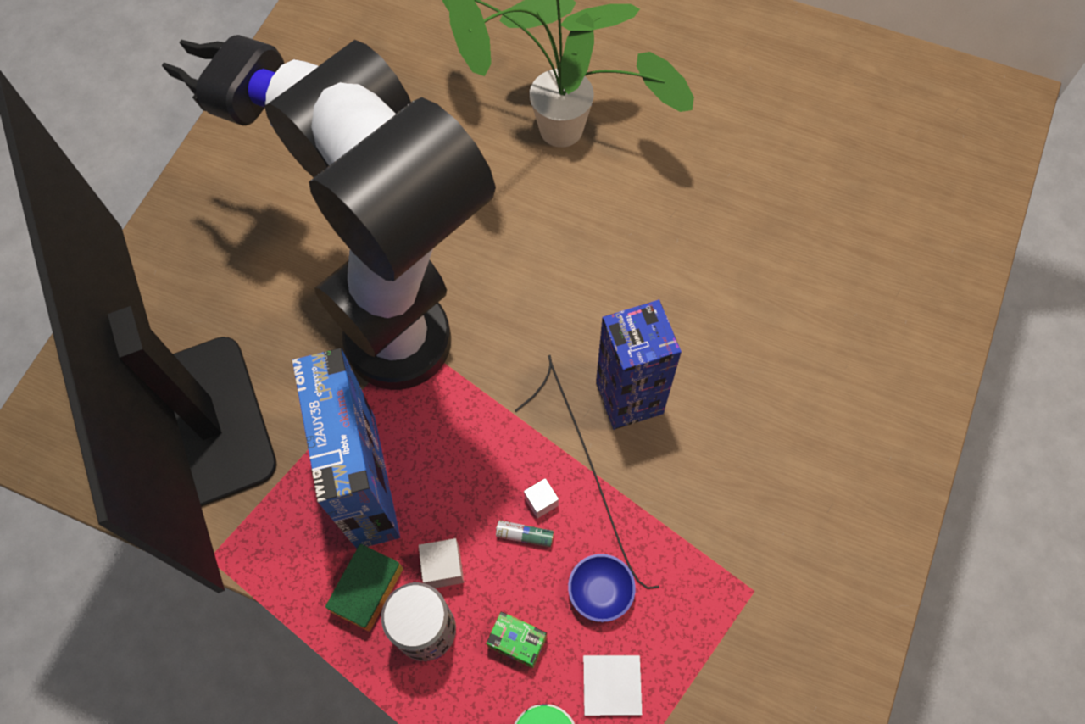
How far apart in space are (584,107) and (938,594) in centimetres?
127.6

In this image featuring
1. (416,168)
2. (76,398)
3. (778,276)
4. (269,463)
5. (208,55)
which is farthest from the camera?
(778,276)

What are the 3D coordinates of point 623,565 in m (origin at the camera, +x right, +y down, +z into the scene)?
(0.098, 0.246, 1.200)

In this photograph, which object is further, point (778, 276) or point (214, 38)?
point (214, 38)

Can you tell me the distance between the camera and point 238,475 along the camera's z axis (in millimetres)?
1268

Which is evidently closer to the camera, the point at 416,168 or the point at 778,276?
the point at 416,168

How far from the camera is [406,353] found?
1292 millimetres

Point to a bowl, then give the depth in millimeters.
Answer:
(601,587), 1211 millimeters

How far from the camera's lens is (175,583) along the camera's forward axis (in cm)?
204.1

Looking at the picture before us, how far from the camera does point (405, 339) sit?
125.9cm

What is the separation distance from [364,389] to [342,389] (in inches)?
9.61

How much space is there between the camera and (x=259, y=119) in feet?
4.923

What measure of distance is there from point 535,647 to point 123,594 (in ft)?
4.046

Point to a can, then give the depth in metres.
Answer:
[419,621], 1.094 metres

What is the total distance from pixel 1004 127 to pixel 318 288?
103.8 centimetres

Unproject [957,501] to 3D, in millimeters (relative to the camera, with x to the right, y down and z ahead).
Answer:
(876, 294, 2089)

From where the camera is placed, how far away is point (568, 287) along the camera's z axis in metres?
1.380

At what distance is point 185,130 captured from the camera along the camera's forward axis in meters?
2.491

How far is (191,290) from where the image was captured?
4.547ft
